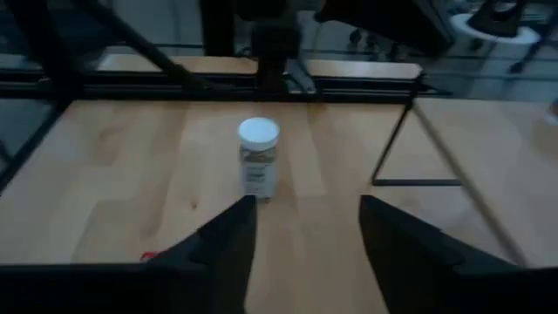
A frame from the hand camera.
> which way to nudge the arm for the white-lidded jar at [259, 166], left or right
Tell me briefly.
Left, judging by the image.
> Please estimate how far the white-lidded jar at [259, 166] lies ahead of the gripper tips along its pointing axis. Measure in cm. Roughly is fine. Tell me briefly.
21cm more.
